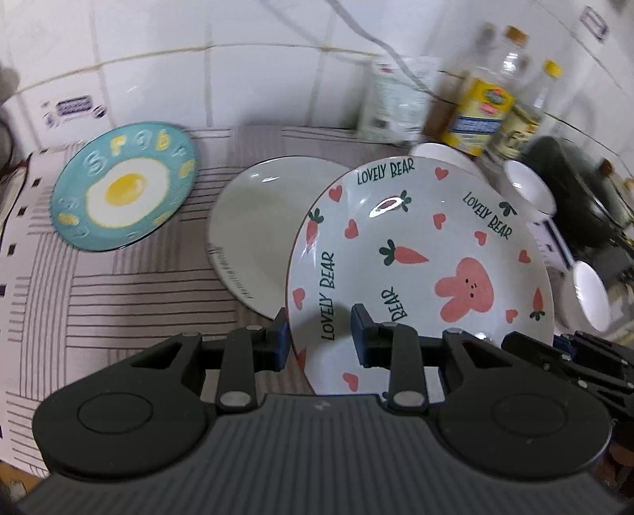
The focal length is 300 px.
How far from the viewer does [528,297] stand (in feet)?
0.594

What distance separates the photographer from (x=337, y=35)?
1.044 feet

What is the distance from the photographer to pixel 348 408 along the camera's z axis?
0.059 m

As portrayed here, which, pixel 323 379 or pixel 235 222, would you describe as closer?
pixel 323 379

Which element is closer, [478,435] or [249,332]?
[478,435]

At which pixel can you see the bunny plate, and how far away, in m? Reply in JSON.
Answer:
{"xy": [416, 254], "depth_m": 0.190}

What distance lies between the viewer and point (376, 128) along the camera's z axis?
0.405 meters

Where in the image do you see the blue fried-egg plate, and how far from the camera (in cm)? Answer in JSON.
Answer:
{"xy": [123, 186], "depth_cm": 30.2}

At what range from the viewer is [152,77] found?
301 mm

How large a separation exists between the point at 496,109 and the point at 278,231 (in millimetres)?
373

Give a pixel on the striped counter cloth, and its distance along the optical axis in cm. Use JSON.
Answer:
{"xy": [119, 293], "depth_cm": 24.2}

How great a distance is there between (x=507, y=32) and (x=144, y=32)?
48.6cm

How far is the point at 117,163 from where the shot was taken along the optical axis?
1.044 feet

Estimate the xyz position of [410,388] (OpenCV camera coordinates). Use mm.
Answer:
(22, 34, 63)

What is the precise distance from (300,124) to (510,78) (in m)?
0.343

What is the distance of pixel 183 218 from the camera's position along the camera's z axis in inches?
11.96

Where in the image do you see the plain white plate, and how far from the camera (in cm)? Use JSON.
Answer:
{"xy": [254, 238], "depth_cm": 28.2}

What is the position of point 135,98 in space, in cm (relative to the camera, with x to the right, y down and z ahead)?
(-25.0, -20.4, 31.7)

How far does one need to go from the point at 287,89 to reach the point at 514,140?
0.396m

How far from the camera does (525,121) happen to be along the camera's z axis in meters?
0.385

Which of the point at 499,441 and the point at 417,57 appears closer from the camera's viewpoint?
the point at 499,441
